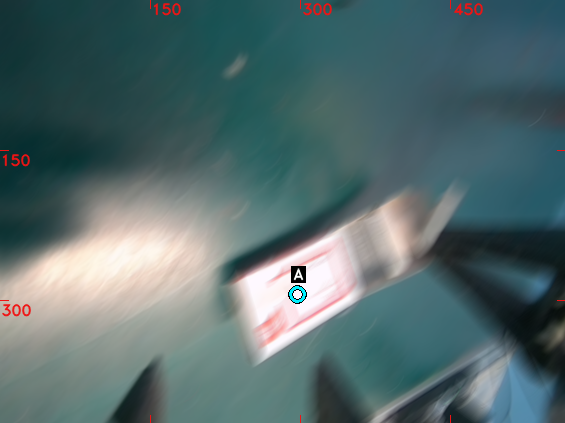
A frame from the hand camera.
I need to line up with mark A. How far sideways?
3.3 cm right
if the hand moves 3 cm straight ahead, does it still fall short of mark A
yes
